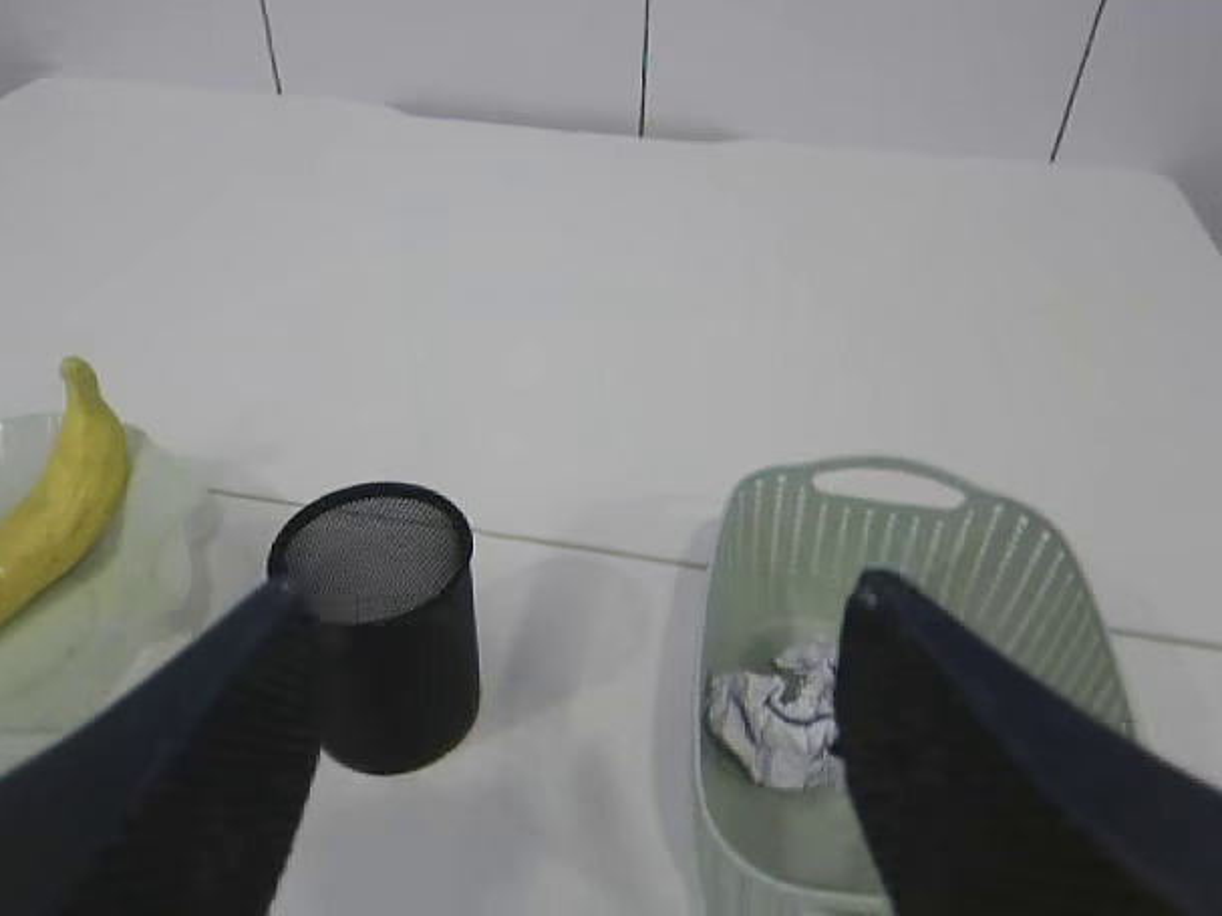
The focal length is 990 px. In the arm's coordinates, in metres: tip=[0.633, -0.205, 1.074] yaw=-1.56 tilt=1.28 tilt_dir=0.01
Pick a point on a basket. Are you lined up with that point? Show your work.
Basket: pixel (782, 854)
Going straight down, the gripper lands: below the image
Offset right in the image: about 0.092 m
Offset up in the image: about 0.105 m
Image right, in the arm's axes = (cos(yaw), sin(yaw)) = (cos(-1.56), sin(-1.56)) = (0.011, -1.000)
Image up, in the arm's axes = (-sin(yaw), cos(yaw)) = (1.000, 0.011)
Move = offset right * image right + offset up * image up = 0.092 * (0.011, -1.000) + 0.105 * (1.000, 0.011) = (0.106, -0.091) m
Target = tip + move = (0.633, -0.205) + (0.106, -0.091) = (0.739, -0.296) m
Length of the move = sqrt(0.106^2 + (-0.091)^2) = 0.140 m
Lined up (within 0.02 m)? 0.140 >= 0.02, so no
